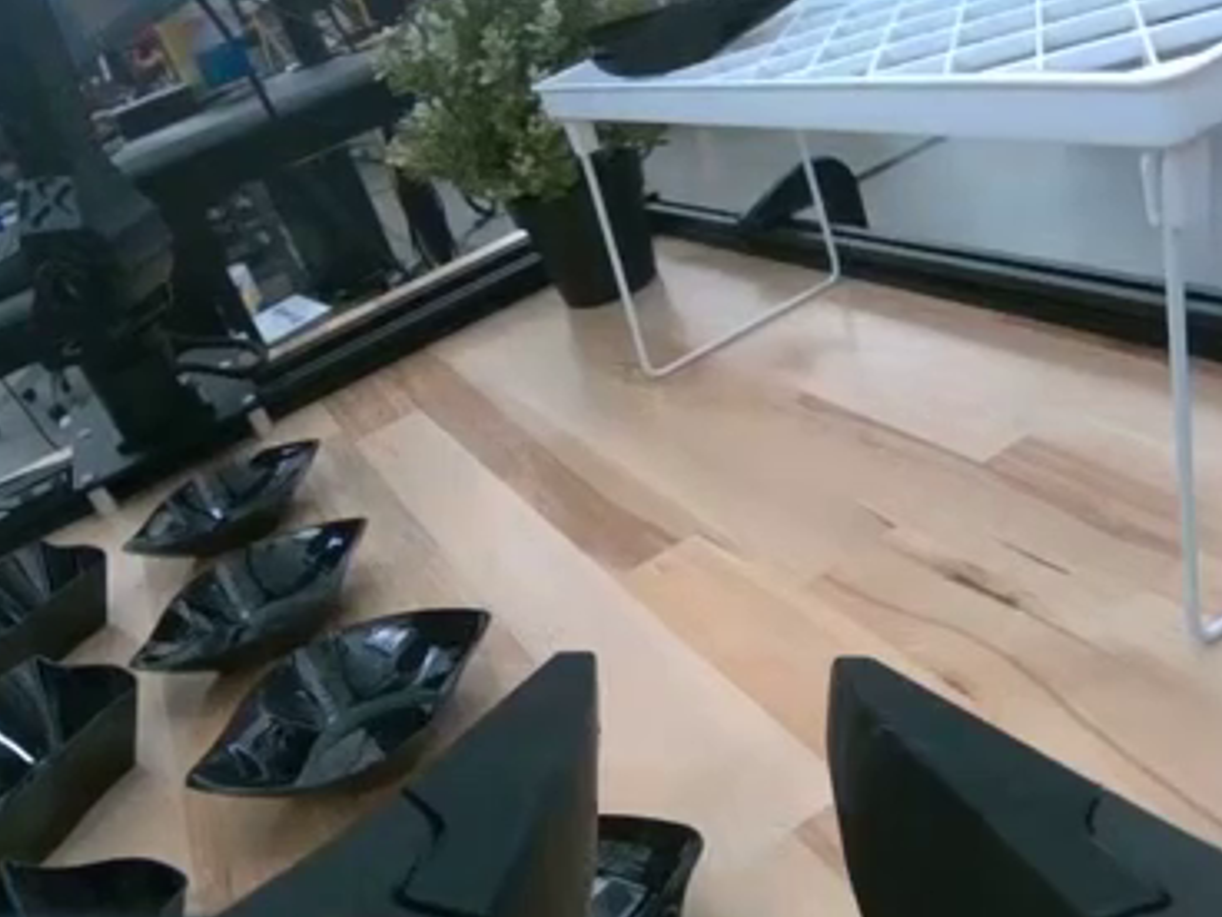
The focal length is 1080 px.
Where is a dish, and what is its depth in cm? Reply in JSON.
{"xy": [333, 719], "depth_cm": 36.3}
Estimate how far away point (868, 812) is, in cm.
9.3
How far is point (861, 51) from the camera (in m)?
0.36
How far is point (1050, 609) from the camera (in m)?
0.32
